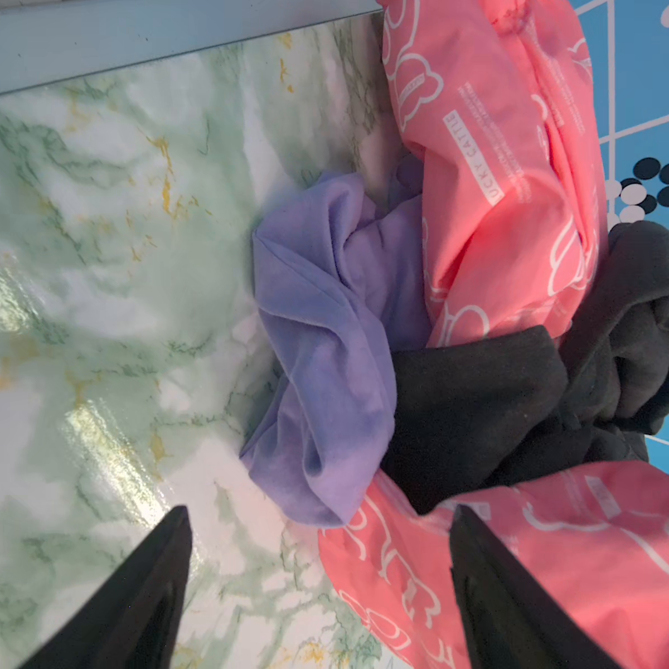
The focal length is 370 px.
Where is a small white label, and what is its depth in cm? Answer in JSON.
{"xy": [464, 140], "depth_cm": 14.7}
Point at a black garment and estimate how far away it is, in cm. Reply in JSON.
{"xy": [513, 410], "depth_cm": 14.9}
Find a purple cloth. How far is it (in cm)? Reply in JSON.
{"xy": [338, 258], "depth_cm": 17.3}
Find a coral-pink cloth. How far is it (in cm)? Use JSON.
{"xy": [631, 542], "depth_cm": 11.6}
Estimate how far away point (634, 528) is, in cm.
12.0
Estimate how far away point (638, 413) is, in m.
0.246
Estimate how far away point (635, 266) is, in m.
0.193
